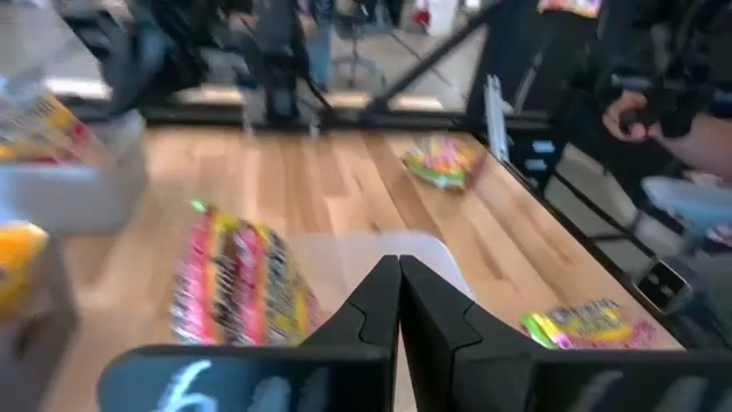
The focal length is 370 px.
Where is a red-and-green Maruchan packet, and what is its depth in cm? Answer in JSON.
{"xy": [235, 280], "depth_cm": 22.2}
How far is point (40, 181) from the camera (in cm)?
33.0
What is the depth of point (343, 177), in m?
0.535
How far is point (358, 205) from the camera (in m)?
0.484
